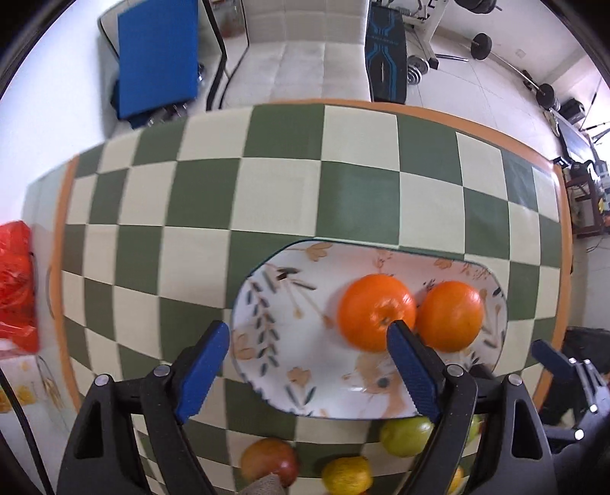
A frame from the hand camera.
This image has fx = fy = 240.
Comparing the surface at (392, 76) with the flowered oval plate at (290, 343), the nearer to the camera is the flowered oval plate at (290, 343).
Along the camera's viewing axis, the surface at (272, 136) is 21.3cm out.
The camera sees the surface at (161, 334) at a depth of 21.0cm.
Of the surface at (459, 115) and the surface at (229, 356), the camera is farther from the surface at (459, 115).
